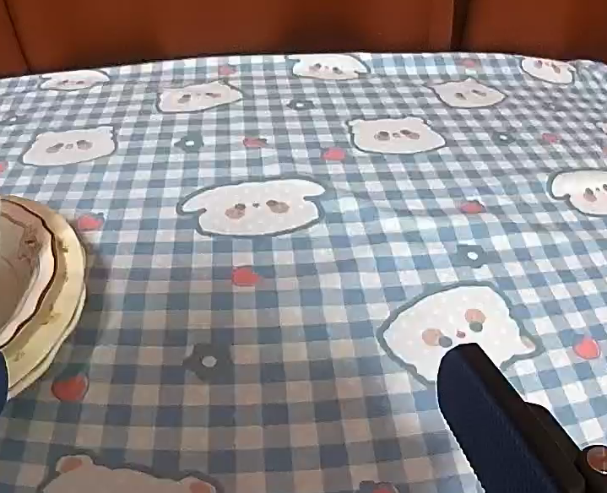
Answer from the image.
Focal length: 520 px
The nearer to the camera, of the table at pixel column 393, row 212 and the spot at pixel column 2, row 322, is the spot at pixel column 2, row 322.
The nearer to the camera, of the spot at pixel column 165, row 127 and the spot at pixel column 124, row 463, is the spot at pixel column 124, row 463.
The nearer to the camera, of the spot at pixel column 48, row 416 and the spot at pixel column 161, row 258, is the spot at pixel column 48, row 416.
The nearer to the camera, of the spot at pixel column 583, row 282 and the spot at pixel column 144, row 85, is the spot at pixel column 583, row 282.
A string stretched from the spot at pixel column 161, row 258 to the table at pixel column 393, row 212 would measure 18.4 centimeters.
